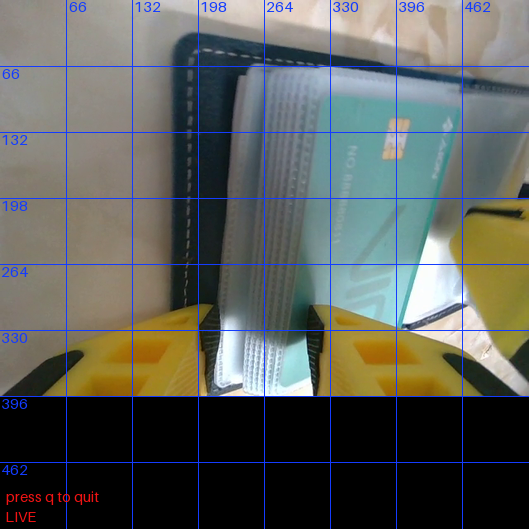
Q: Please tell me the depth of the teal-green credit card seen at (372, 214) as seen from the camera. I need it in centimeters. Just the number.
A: 9.2
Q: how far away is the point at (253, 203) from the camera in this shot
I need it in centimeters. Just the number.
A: 8.3
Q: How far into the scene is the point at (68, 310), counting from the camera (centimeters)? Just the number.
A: 7.6
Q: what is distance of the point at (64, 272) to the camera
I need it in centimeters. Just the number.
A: 7.2
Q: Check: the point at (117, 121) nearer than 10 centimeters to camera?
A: Yes
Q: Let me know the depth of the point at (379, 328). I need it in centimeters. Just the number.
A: 7.4
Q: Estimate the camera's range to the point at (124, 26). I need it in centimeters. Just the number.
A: 6.3
